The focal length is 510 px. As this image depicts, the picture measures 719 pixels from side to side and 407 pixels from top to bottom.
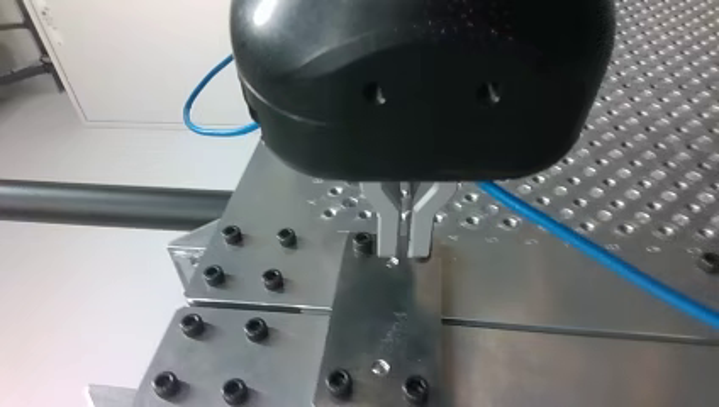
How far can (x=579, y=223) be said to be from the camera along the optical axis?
0.280m

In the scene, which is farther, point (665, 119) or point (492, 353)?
point (665, 119)

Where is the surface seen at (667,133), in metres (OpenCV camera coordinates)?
(0.199, -0.057, 0.341)

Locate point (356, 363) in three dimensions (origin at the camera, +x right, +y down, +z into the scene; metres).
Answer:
(-0.004, 0.060, 0.215)

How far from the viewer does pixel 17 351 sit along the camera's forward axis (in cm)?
108.5

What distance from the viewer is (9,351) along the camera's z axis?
1085mm

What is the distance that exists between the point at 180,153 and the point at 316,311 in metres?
1.419

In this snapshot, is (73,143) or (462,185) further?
(73,143)

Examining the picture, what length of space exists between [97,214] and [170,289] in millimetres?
886

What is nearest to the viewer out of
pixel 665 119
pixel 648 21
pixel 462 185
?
pixel 462 185

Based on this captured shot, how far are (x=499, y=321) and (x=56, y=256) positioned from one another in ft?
4.357

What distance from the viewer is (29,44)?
1734 millimetres

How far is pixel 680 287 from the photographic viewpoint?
0.800 feet

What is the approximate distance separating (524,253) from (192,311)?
0.547ft

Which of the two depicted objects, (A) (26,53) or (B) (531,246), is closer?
(B) (531,246)

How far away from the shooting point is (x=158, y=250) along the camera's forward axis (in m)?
1.279

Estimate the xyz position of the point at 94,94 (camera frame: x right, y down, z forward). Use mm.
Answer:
(-837, -387, 1596)

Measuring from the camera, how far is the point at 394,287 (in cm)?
24.5

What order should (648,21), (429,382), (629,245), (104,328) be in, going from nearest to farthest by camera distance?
(429,382), (629,245), (648,21), (104,328)

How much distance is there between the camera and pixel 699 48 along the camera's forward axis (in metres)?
0.431

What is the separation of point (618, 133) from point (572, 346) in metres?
0.182

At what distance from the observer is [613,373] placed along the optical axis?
0.695 ft

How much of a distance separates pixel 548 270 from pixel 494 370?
0.217 ft
